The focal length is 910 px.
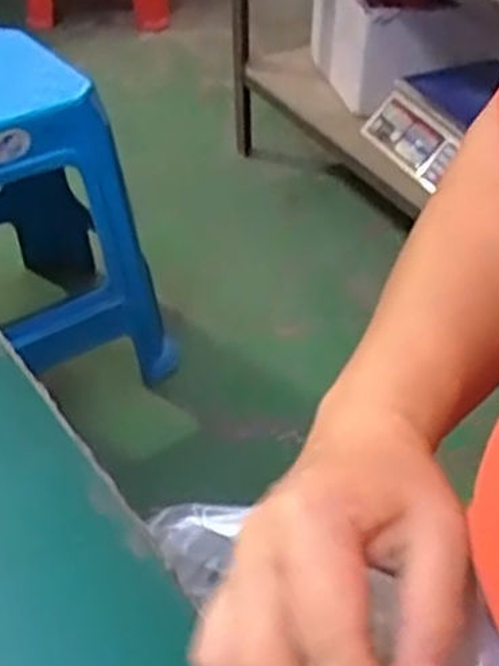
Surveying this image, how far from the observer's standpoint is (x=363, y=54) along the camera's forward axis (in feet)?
5.037

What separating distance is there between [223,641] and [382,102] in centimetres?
142.7

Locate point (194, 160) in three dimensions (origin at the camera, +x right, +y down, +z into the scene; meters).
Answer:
(-0.116, -0.366, 1.978)

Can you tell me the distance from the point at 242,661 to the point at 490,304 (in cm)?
17.6

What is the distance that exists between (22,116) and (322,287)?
73.8 centimetres

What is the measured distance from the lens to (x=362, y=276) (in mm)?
1771

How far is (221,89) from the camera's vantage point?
2.094 m

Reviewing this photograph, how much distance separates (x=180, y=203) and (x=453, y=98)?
0.610m

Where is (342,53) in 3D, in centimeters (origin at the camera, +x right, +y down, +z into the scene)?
(16.0, -47.8, 157.9)

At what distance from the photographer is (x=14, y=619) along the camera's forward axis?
34.5 centimetres

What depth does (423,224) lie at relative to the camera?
0.407 m

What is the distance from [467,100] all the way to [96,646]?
142.0 centimetres

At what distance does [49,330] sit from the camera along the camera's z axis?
132.6 cm

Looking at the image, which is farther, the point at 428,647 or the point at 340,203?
the point at 340,203

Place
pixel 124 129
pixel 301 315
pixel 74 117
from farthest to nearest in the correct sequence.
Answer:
pixel 124 129 → pixel 301 315 → pixel 74 117

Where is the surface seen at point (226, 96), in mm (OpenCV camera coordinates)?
(-49, -530, 2083)

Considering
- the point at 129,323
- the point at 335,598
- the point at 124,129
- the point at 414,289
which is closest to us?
the point at 335,598

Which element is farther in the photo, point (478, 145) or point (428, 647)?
point (478, 145)

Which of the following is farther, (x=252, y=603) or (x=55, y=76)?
(x=55, y=76)

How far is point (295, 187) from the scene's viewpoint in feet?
6.110

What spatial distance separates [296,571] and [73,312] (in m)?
1.109

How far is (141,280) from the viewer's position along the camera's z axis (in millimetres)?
1381

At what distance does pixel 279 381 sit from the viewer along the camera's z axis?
67.29 inches
